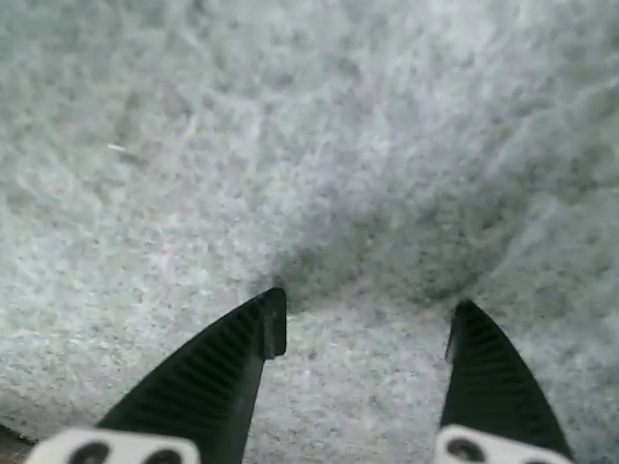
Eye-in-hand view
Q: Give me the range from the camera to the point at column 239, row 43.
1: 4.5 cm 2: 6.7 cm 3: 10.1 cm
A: 2
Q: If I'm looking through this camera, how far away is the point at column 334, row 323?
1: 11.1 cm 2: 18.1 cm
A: 1
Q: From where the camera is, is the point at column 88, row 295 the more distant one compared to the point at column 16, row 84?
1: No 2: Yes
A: 2
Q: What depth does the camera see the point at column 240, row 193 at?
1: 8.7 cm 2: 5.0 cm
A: 1
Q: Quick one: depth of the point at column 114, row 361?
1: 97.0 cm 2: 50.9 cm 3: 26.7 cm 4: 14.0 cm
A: 4
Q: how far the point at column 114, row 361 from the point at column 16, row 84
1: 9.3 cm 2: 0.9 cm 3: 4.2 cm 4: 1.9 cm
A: 1
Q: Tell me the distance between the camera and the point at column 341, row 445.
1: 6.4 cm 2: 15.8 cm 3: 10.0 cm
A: 2
